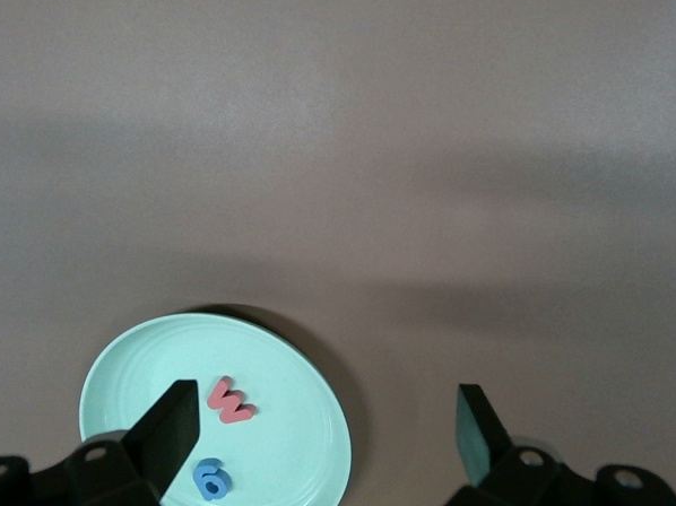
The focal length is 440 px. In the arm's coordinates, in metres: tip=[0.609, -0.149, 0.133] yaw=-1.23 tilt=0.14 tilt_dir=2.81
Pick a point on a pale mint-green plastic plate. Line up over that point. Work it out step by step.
Pale mint-green plastic plate: at (286, 457)
Going straight down, the gripper lands at: (359, 290)
Error right in the image ≈ -0.057 m
Error up in the image ≈ -0.135 m
Image right, in the arm's axes = (cos(yaw), sin(yaw)) = (cos(-1.23), sin(-1.23)) = (0.334, -0.942)
Image up, in the arm's axes = (-sin(yaw), cos(yaw)) = (0.942, 0.334)
Move = error right · image right + error up · image up = -0.057 · (0.334, -0.942) + (-0.135) · (0.942, 0.334) = (-0.146, 0.009) m
Target = tip + move = (0.609, -0.149) + (-0.146, 0.009) = (0.463, -0.140) m
Length of the move = √((-0.146)² + 0.009²) = 0.146 m
Lined up before the move (within 0.02 m)? 0.146 ≥ 0.02, so no
